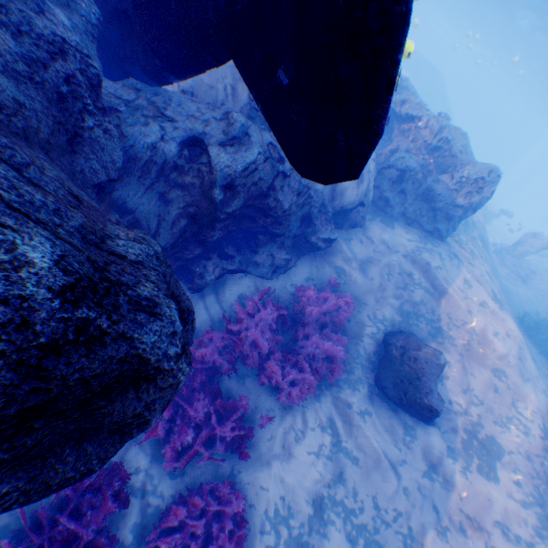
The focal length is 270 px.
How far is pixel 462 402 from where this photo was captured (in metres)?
7.55

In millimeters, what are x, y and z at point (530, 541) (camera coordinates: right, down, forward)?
(5678, 5924, 6066)

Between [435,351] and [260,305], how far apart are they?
4276 millimetres

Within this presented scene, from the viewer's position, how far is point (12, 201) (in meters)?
1.62

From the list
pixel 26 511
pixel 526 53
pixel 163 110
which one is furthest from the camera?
pixel 526 53

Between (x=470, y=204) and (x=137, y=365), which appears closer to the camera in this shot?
(x=137, y=365)

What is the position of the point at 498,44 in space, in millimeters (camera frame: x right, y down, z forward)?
(30300, -30877, 36938)

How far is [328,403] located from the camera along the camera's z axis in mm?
6777

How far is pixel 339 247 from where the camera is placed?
903 centimetres

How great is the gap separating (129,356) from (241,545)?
16.1 ft

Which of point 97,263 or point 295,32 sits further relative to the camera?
point 295,32

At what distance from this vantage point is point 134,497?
14.1 feet

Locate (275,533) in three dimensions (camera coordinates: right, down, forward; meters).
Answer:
(0.02, 4.79, 5.05)

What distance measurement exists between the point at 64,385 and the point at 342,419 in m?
6.53

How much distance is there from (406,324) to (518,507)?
184 inches

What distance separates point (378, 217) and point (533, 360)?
8647 mm

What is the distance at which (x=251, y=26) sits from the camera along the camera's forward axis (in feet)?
7.77

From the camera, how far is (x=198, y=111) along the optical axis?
4859 mm

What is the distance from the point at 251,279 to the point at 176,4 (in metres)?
5.61

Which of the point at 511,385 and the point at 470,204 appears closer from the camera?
the point at 511,385

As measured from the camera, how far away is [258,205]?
5.73 meters

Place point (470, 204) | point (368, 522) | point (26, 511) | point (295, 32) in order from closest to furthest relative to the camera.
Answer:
point (295, 32)
point (26, 511)
point (368, 522)
point (470, 204)

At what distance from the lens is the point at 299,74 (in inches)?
88.6
